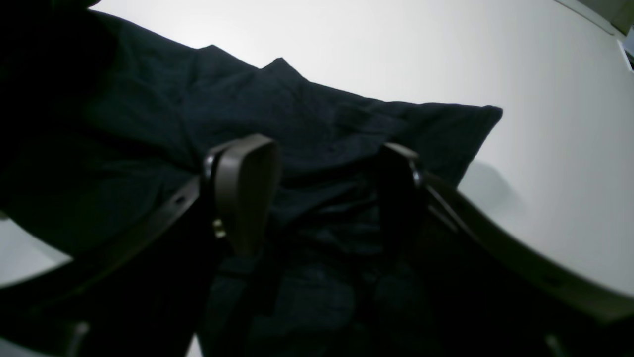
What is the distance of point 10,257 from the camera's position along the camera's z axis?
0.180 metres

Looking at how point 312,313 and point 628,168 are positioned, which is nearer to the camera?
point 312,313

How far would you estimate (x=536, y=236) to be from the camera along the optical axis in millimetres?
232

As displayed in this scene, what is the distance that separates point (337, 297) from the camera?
17.5cm

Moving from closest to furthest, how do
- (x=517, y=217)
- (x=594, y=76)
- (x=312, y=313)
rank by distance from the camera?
(x=312, y=313), (x=517, y=217), (x=594, y=76)

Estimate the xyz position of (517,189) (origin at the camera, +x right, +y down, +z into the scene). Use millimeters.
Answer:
(184, 9, 249)

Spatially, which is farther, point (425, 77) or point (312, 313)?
point (425, 77)

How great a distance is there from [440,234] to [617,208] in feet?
1.006

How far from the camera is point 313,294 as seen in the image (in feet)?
0.571

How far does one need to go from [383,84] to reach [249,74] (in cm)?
13.5

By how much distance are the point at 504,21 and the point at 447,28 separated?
89 millimetres

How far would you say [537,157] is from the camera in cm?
26.6

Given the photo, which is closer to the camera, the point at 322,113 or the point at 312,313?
the point at 312,313

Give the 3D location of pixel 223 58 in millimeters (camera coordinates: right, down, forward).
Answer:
(-89, -113, 254)

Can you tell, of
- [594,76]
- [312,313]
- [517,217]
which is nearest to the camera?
[312,313]

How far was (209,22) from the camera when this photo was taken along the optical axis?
289 millimetres

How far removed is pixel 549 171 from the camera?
26.1cm

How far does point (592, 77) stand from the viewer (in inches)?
12.79

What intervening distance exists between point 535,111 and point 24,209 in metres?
0.461

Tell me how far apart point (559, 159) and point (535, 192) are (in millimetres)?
54

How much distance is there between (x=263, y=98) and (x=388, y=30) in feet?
0.600

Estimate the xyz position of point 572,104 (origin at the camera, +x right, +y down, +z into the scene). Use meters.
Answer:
(0.287, -0.083, 0.301)

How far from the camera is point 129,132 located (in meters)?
0.211
